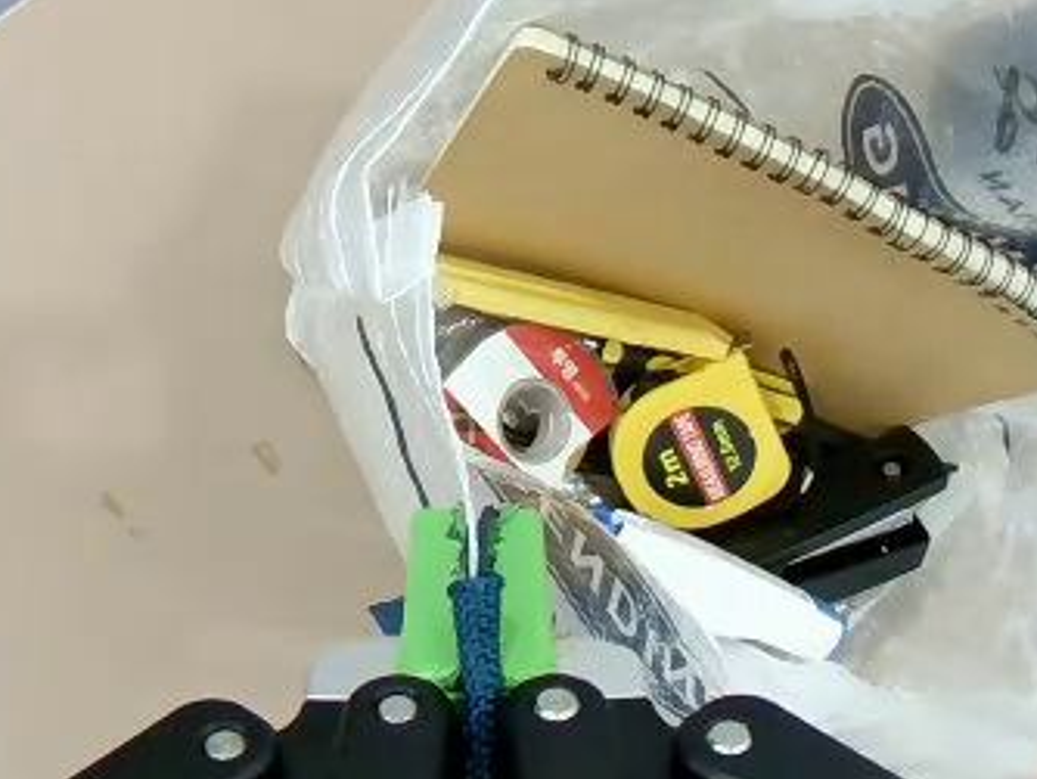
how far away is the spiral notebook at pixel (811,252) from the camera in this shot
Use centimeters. roughly 27.5 centimeters
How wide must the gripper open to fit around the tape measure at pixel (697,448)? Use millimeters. roughly 52 millimeters
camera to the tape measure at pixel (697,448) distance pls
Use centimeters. roughly 34.2 centimeters
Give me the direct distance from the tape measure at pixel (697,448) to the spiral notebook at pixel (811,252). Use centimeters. roughly 9.2 centimeters
